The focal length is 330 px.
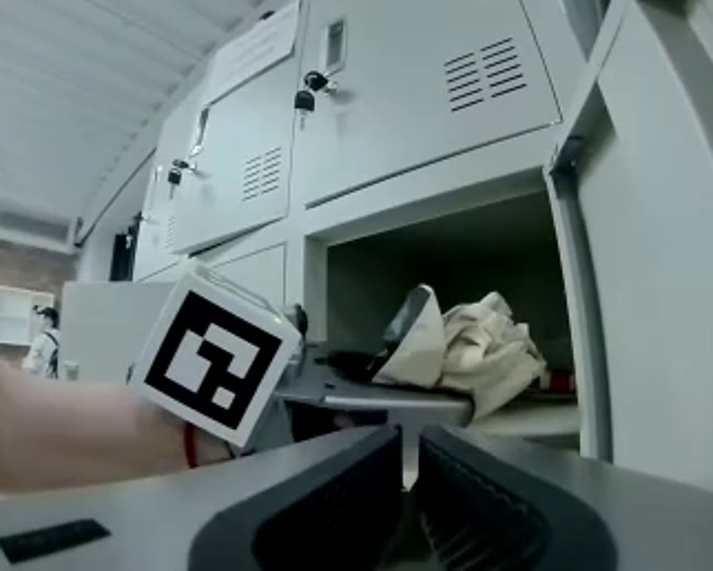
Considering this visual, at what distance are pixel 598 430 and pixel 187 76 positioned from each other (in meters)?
2.219

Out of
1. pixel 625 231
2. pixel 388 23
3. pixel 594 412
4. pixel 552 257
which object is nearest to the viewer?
pixel 625 231

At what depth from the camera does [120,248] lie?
2.946m

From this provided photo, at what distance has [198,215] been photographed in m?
0.478

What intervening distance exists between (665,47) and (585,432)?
204 millimetres

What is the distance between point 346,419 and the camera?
177 mm

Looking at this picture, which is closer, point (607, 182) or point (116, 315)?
point (607, 182)

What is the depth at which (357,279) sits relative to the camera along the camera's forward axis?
40.5 centimetres

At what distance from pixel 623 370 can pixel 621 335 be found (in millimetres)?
20

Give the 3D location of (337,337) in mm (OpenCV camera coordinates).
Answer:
(-21, 57, 368)

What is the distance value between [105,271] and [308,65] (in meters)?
3.401

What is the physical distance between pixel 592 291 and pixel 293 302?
26.7 cm

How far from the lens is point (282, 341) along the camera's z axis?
6.35 inches

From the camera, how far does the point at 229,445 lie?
17.2 centimetres

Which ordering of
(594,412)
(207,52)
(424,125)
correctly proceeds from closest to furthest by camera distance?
1. (594,412)
2. (424,125)
3. (207,52)

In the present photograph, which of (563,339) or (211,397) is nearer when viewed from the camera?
(211,397)

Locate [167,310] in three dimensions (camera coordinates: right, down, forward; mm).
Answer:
(-91, 13, 156)

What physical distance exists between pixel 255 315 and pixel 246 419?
5.1 cm

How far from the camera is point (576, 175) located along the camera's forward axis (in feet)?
0.577

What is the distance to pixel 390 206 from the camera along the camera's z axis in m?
0.278

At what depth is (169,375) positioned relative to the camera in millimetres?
155

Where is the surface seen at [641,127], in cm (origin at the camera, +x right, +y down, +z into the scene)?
(9.7, -5.4, 8.2)
